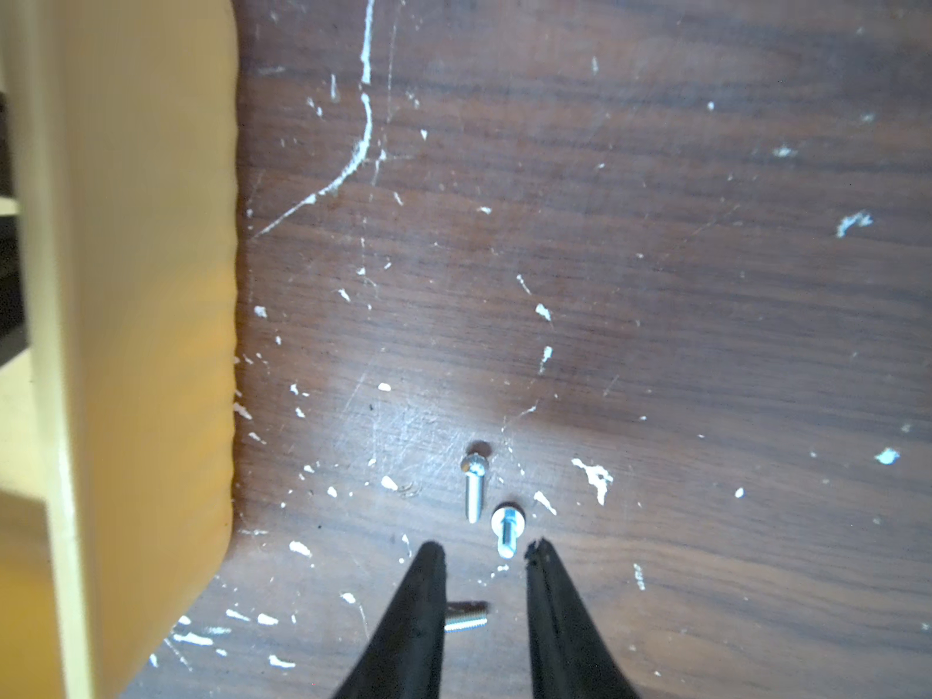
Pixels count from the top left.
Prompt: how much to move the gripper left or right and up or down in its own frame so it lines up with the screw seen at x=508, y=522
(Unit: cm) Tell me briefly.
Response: Shift 1.0 centimeters right and 2.8 centimeters down.

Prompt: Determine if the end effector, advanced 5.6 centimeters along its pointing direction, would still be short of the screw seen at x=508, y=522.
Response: No.

